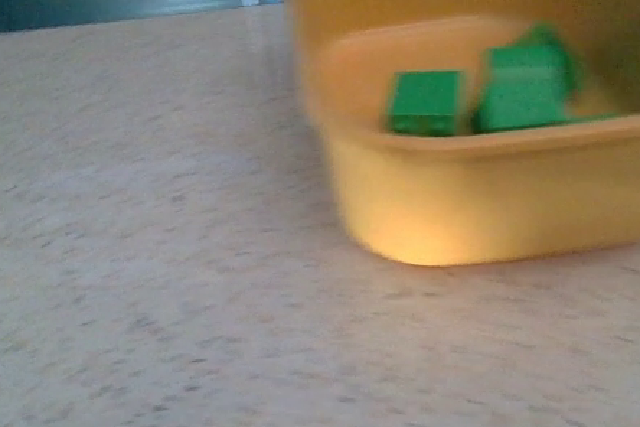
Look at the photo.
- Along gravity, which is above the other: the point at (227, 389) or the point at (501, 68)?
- the point at (501, 68)
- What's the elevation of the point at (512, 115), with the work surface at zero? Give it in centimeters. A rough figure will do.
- 4cm
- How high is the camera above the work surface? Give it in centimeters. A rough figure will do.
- 16cm
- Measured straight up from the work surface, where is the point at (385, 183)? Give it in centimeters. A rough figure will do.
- 5cm
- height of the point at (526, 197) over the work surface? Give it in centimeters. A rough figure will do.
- 4cm
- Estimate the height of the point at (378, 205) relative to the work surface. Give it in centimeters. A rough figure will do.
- 4cm
